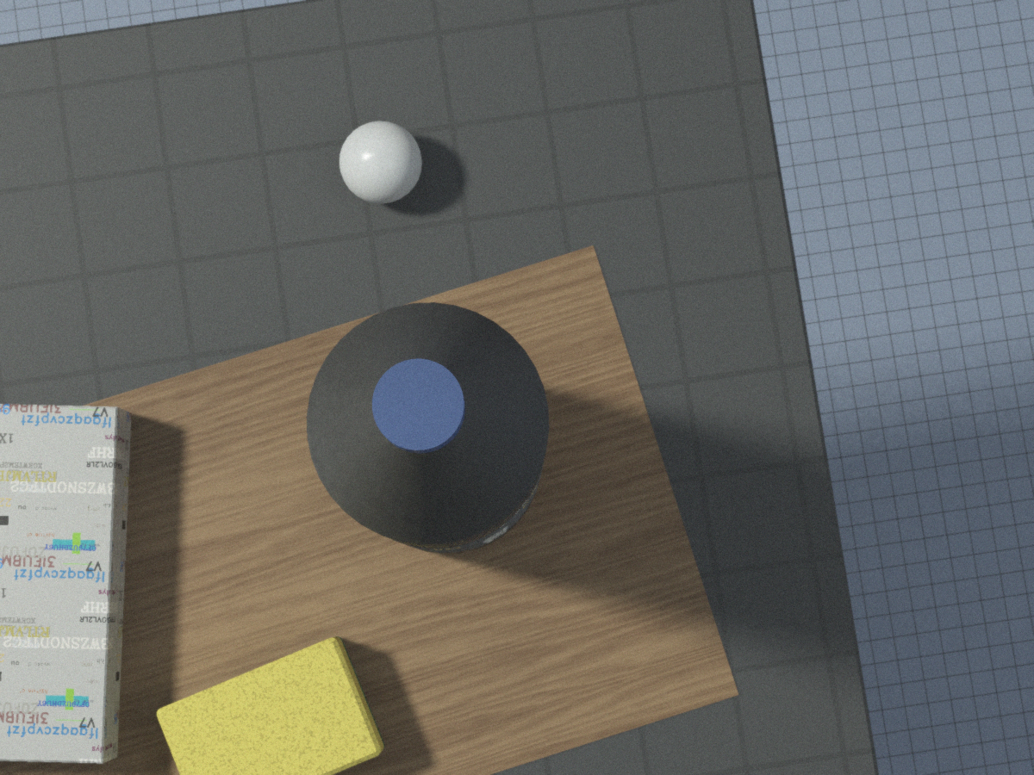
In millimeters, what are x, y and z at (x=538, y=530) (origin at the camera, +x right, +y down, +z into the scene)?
(10, 67, 1009)

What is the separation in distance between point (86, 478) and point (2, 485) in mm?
38

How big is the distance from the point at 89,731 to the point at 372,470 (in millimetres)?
289

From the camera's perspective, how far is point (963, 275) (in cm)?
191.8

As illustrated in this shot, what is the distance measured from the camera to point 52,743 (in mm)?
964

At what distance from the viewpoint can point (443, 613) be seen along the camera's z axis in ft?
3.299

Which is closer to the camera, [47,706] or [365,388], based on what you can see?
[365,388]

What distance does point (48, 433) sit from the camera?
977 millimetres

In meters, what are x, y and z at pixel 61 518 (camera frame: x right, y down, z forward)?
(-0.206, 0.059, 0.973)

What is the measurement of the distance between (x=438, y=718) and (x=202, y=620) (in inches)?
4.68

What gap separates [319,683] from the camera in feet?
3.185

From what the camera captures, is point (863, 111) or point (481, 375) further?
point (863, 111)

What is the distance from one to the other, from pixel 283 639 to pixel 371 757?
7.4 centimetres

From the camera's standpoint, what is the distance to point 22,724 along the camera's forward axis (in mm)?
965

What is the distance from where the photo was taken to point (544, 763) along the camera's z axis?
3.280 ft

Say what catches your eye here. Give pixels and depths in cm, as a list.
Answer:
- ball (380,162): 98.7 cm

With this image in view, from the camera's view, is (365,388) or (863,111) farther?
(863,111)

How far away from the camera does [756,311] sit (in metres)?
1.019
